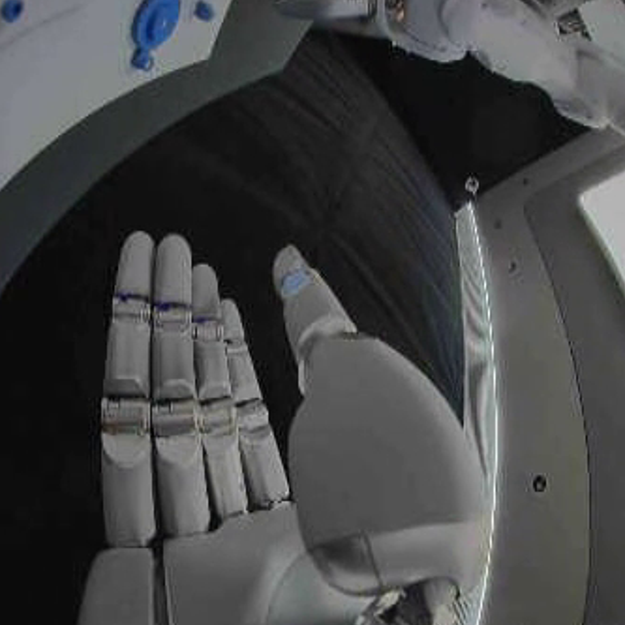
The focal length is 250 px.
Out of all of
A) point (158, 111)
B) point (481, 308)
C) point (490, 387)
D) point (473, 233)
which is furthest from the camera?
point (473, 233)

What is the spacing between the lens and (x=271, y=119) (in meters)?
1.00

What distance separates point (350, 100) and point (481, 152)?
69.59 inches

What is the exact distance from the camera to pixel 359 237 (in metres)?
1.10

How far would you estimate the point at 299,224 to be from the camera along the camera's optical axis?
0.88 meters

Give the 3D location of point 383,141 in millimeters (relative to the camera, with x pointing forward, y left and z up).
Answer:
(1836, -569, 1090)

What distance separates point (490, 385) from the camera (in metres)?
1.33

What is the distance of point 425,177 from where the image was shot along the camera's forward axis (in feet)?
7.57

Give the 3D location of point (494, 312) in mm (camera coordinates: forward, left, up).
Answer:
(1641, -1366, 44)

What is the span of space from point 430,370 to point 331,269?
2.194 ft

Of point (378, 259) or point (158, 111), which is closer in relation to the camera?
point (158, 111)

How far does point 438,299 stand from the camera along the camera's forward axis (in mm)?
1497

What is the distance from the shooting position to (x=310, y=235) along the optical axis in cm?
89.7

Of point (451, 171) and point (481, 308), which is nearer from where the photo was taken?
point (481, 308)

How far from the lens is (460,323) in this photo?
166.7 cm

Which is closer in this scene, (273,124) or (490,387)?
(273,124)

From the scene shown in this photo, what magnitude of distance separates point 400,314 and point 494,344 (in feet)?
3.07

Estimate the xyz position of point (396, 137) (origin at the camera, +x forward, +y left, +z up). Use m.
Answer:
(2.150, -0.797, 1.325)

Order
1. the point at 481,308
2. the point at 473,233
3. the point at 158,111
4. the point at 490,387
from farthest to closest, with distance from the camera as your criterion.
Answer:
1. the point at 473,233
2. the point at 481,308
3. the point at 490,387
4. the point at 158,111

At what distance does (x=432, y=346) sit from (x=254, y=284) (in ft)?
3.29

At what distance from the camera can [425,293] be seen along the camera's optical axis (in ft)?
4.54

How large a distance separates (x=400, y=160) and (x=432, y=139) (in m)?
1.16

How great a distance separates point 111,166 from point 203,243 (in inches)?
13.26
